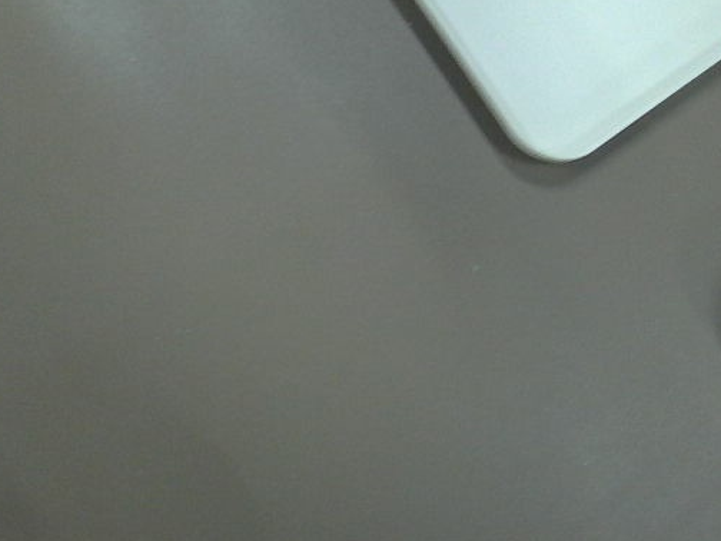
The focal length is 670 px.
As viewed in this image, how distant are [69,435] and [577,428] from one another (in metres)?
0.24

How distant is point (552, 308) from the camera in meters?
0.35

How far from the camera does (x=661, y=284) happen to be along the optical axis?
1.228 ft

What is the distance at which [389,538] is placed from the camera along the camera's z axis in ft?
1.02

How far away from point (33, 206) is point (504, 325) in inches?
9.26

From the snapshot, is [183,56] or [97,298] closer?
[97,298]

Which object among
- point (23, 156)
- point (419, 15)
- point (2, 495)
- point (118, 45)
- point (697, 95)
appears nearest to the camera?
point (2, 495)

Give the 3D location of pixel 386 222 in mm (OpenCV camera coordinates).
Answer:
(14, -25, 345)

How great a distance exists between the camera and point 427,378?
0.33 m

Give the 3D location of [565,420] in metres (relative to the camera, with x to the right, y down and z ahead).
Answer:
(0.107, 0.078, 0.343)

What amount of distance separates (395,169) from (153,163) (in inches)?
4.78

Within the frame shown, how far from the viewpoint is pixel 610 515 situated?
33.7 centimetres

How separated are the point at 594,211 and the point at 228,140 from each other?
0.20 metres

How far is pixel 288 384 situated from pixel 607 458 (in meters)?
0.17

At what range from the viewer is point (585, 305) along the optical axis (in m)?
0.36

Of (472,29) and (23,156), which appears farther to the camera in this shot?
(472,29)

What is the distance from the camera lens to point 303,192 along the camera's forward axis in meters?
0.34

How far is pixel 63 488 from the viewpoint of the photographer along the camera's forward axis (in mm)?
284

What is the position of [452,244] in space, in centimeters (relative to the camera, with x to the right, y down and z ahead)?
(4.9, -1.4, 35.0)

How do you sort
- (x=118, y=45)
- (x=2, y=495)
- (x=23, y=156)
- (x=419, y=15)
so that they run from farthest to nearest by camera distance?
1. (x=419, y=15)
2. (x=118, y=45)
3. (x=23, y=156)
4. (x=2, y=495)

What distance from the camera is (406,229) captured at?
13.63 inches

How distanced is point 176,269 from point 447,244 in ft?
0.45
